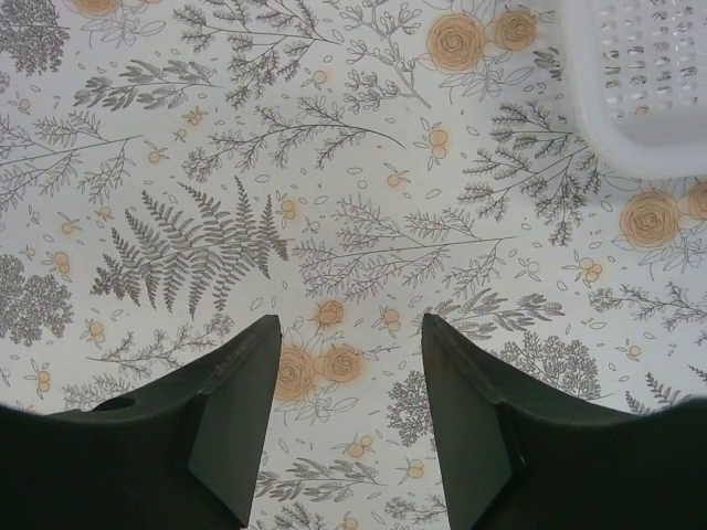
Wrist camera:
> Please report the distance between the lens and point x=689, y=240.
~29.7 cm
> Kindly provide the distance between point x=315, y=512 and point x=267, y=122.
~29.7 cm
> Compute the depth of point x=267, y=122 in camera coordinates.
~31.0 cm
> quick check: point x=227, y=417 or point x=272, y=197 closer to cam?
point x=227, y=417
> Please report the distance between the lens and point x=315, y=512.
~33.4 cm
> What's the distance to point x=359, y=201 from the camera position?
~31.1 cm
> What's the distance to point x=524, y=128 from the camera position?
~29.9 cm
> Distance from point x=524, y=128 to point x=359, y=201?
~12.4 cm
